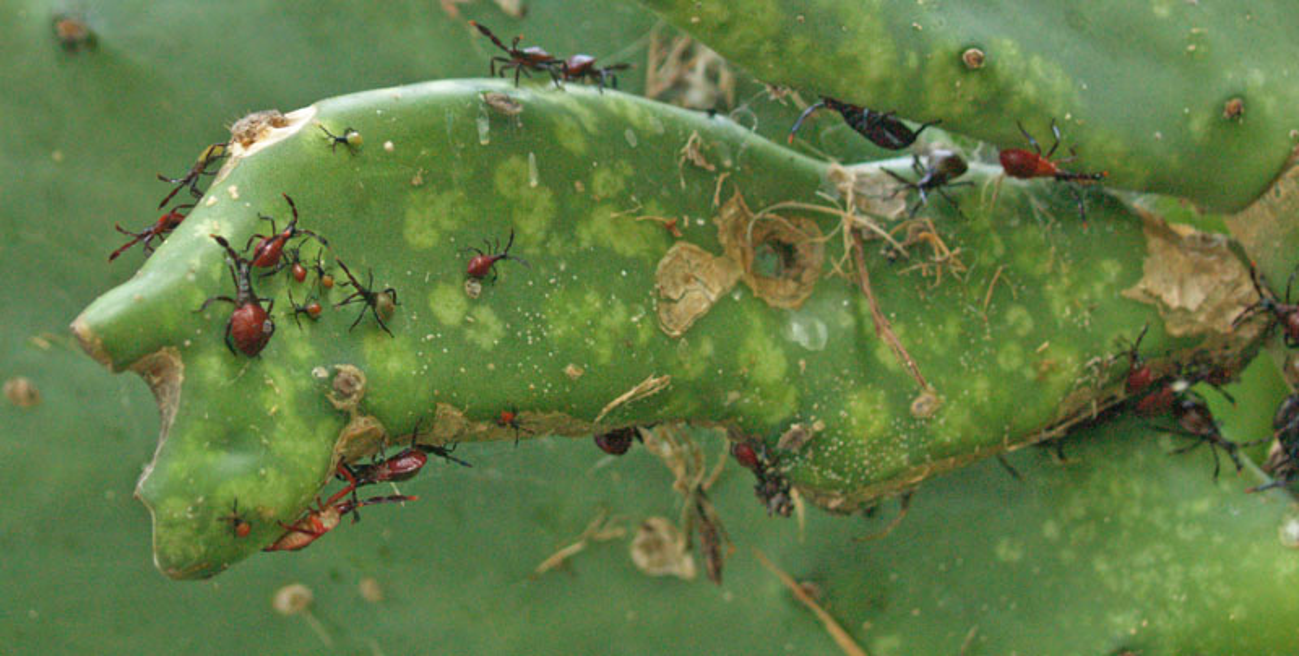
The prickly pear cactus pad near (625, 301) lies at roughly 200 millimeters from the camera.
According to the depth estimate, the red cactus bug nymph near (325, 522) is 186 millimeters from the camera.
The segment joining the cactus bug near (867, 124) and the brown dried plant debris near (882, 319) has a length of 23 millimeters.
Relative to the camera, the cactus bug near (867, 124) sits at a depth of 218 millimeters.
